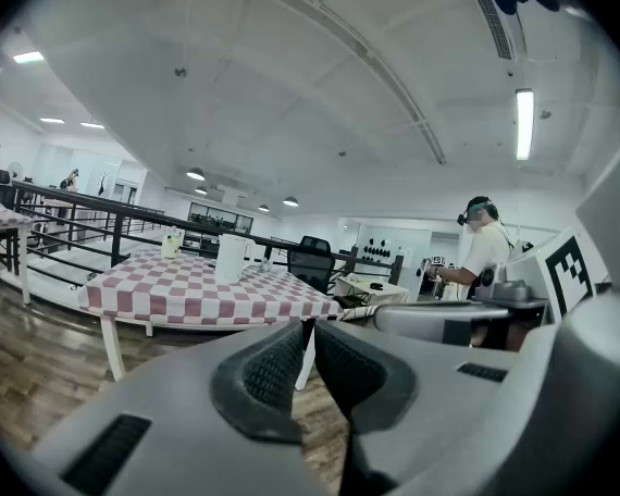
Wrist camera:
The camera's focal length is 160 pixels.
[INFO] measured depth of the spot at (180,285) (meters): 0.6
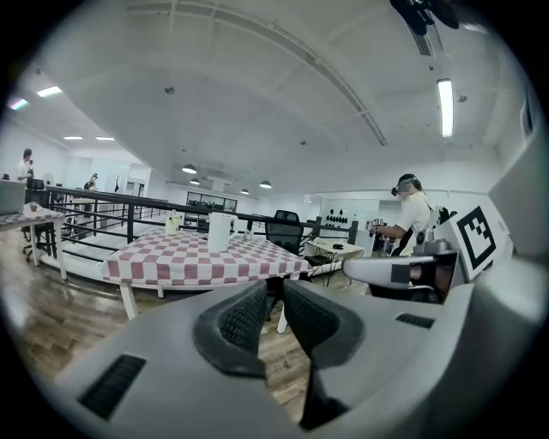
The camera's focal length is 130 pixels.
[INFO] measured depth of the spot at (328,207) (meters): 5.8
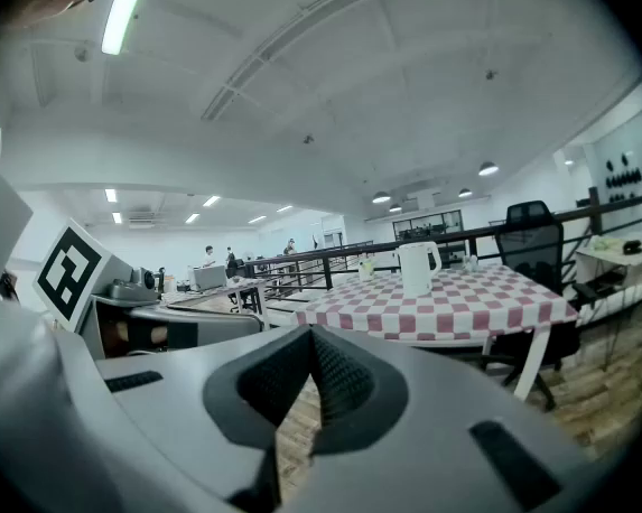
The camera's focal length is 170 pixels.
[INFO] measured depth of the spot at (450,193) (meters): 5.4
